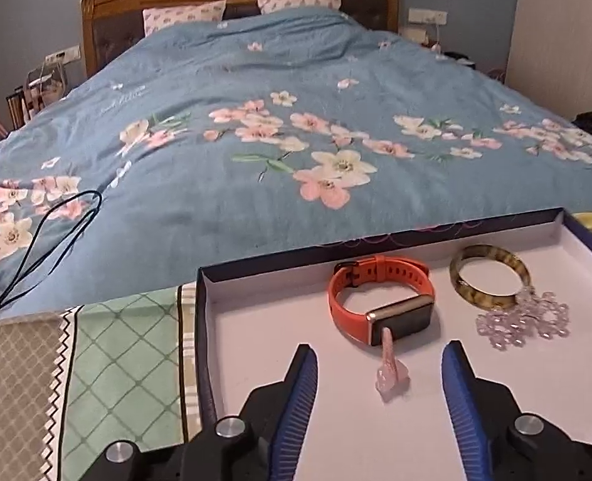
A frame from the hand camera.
can see the small pink charm	yes
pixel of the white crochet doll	no white crochet doll in this image
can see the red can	no
the surface at <234, 344> distance to camera	22.6 cm
